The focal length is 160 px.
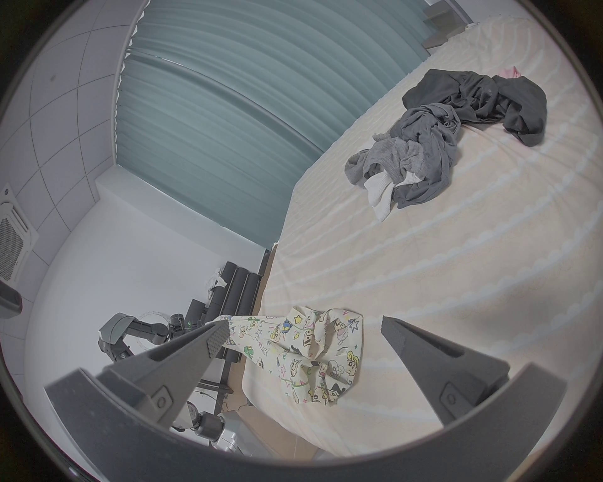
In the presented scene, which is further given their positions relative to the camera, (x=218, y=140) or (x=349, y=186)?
(x=218, y=140)

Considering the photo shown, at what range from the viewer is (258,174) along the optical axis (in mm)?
1624

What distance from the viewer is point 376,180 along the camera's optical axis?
1.214 ft

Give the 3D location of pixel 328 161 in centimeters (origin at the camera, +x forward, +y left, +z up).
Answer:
(94.5, -17.3, 49.6)

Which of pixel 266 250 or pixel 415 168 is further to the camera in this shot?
pixel 266 250

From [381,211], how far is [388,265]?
14.3cm

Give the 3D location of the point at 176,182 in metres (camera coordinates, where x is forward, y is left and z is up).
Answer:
(1.709, 1.600, 0.763)

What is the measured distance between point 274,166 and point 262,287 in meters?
1.539

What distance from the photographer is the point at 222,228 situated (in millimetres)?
2268

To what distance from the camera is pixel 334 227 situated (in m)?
0.547

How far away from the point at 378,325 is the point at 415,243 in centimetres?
16.9

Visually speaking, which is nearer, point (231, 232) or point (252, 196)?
point (252, 196)

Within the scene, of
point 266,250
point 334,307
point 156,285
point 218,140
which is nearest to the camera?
point 334,307

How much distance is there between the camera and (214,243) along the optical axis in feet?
6.890

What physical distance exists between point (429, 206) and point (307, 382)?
16.66 inches

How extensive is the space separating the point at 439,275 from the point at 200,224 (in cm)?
250.4

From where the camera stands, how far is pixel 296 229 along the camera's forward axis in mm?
845

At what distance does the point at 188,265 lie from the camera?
1.853 meters

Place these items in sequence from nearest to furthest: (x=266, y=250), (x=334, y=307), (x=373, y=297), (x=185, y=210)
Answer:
(x=373, y=297)
(x=334, y=307)
(x=185, y=210)
(x=266, y=250)

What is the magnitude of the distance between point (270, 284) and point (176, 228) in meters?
1.889

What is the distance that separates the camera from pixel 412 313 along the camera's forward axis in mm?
218

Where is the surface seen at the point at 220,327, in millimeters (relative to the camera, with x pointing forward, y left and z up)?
(78, 45, -48)

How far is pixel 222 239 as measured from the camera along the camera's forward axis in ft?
7.216
